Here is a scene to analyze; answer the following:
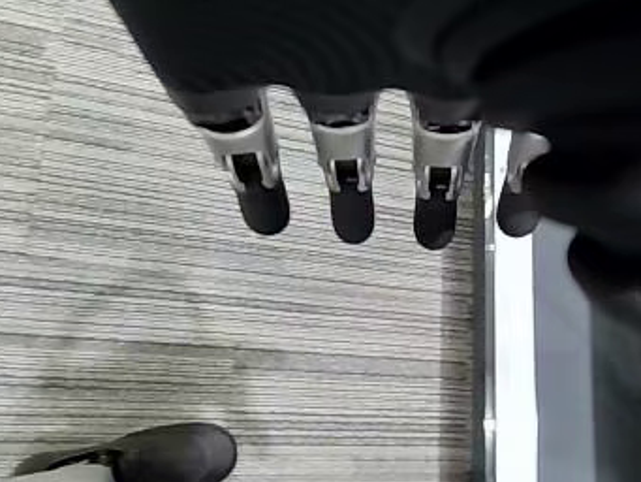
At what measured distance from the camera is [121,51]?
0.71 m

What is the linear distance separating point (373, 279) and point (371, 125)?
55.2 cm

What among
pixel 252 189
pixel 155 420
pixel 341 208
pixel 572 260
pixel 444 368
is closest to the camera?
pixel 572 260

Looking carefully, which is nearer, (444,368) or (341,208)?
(341,208)

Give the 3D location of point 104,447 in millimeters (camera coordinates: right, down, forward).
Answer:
(-205, 202, 603)

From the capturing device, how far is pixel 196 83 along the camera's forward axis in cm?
10.3

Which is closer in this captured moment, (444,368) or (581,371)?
(581,371)

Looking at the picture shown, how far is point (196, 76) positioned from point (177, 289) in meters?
0.58

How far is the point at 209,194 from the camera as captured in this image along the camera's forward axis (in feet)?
2.25

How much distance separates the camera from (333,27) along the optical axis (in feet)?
0.25

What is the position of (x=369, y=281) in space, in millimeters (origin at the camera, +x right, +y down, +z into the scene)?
(58, 48, 696)

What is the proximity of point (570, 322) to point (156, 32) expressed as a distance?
55.3cm

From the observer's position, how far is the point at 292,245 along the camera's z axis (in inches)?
27.14

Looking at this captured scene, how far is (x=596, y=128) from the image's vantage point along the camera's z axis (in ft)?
0.19

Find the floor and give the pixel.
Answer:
(51, 198)

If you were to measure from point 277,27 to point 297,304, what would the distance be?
23.72 inches

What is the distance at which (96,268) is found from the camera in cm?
64.7

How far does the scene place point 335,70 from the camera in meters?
0.09
